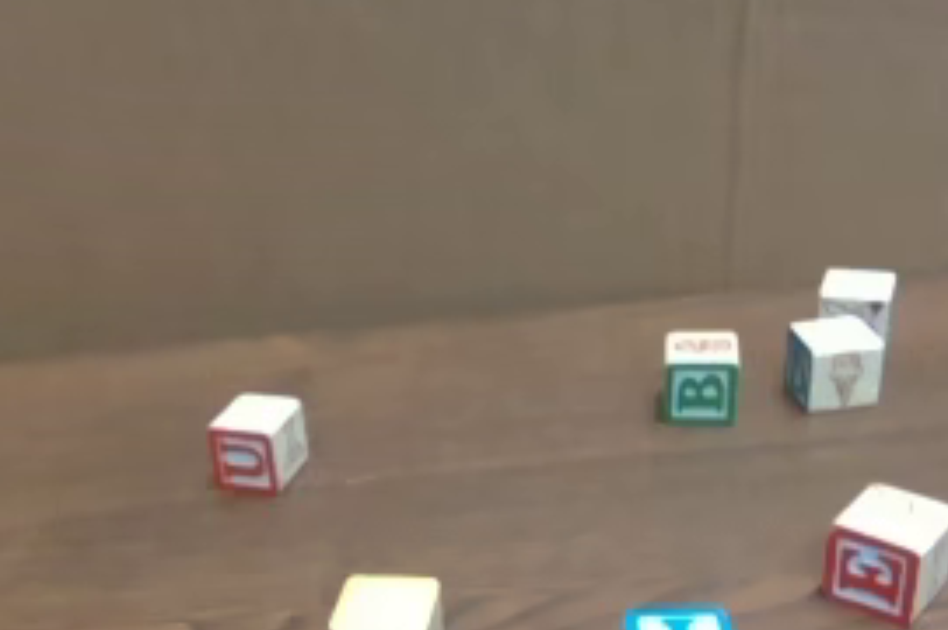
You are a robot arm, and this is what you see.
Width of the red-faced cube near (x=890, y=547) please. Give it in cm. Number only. 3.7
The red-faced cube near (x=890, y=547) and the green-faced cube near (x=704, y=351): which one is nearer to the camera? red-faced cube
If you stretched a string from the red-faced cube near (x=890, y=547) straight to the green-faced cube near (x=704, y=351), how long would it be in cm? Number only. 14.7
